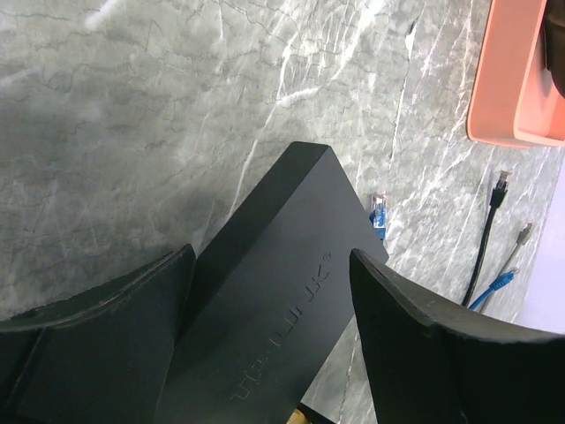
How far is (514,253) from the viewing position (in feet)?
1.739

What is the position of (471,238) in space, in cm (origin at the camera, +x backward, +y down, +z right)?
(-39.4, 2.7, 21.9)

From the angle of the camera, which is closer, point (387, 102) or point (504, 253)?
point (387, 102)

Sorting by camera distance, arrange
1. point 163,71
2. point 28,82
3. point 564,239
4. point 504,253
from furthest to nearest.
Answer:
1. point 564,239
2. point 504,253
3. point 163,71
4. point 28,82

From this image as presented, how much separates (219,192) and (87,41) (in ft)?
0.241

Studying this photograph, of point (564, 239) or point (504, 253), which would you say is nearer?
point (504, 253)

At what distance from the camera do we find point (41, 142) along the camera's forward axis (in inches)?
4.28

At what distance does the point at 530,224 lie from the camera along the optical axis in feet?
1.807

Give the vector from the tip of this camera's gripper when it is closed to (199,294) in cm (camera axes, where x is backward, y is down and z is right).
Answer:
(0.8, 1.5, -2.7)

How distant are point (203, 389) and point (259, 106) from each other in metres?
0.126

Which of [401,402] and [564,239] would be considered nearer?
[401,402]

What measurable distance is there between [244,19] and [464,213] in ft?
1.024

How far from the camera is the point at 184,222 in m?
0.149

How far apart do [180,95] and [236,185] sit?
46 mm

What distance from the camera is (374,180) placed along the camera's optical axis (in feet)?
0.777

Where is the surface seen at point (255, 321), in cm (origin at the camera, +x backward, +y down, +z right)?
(-15.4, 4.8, -1.2)

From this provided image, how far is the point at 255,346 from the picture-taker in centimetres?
15.7

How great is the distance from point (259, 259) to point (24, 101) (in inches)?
3.84

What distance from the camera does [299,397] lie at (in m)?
0.192

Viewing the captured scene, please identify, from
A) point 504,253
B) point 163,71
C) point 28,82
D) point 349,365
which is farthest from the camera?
point 504,253

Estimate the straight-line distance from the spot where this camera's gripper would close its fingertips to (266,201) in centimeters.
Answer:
2.5

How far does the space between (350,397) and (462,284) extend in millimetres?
211

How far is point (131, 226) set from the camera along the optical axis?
0.439ft

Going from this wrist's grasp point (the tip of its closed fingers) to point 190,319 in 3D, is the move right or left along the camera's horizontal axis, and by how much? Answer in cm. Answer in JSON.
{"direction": "left", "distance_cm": 3.0}

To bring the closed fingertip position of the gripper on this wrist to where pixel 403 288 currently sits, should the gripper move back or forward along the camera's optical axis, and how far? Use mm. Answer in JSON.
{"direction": "back", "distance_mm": 52}

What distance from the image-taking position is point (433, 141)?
0.915 feet

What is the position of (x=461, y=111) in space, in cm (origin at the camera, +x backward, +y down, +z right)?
(-30.2, -9.0, 15.9)
